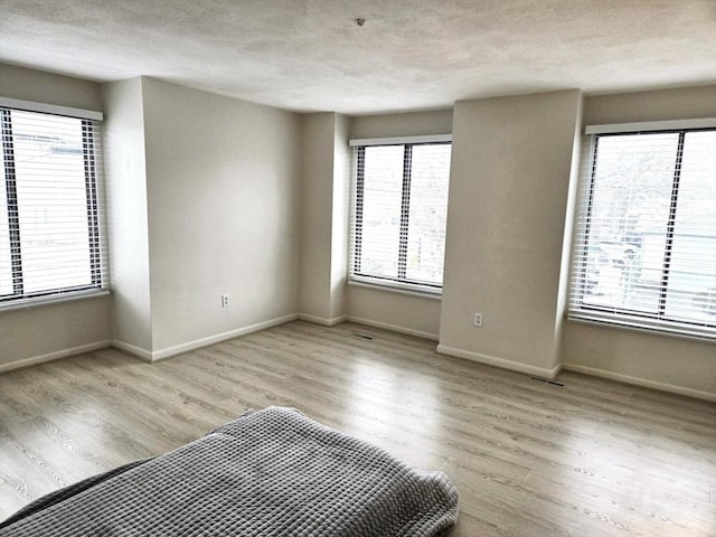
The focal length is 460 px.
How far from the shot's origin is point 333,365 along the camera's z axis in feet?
13.5

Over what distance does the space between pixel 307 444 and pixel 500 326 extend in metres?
2.60

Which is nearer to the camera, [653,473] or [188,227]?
[653,473]

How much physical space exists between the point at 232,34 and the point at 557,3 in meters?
1.69

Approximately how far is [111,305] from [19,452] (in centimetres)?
187

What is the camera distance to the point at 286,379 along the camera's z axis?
3.74 m

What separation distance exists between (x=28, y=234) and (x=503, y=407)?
12.9ft

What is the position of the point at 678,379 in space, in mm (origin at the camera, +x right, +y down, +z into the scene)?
(2546, 884, 3670)

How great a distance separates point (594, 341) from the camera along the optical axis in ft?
13.1

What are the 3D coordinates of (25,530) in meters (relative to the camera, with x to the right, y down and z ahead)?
(-1.04, 0.82, 1.44)

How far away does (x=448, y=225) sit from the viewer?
14.3 ft

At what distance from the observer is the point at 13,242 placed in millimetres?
3611

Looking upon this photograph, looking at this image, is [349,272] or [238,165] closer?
[238,165]

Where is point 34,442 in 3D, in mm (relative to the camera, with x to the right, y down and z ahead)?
(-1887, 1014, 2691)

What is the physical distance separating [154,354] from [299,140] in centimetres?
274

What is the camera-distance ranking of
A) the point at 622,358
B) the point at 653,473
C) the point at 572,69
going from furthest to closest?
the point at 622,358
the point at 572,69
the point at 653,473

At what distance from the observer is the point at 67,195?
3.88m

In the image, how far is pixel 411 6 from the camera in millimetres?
2131

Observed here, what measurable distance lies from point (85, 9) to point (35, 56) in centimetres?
126

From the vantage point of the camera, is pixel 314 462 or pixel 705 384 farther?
pixel 705 384

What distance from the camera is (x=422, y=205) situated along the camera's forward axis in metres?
4.89

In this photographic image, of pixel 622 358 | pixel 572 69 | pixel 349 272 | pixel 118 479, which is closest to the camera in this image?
pixel 118 479

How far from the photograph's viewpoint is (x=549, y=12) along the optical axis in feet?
7.09
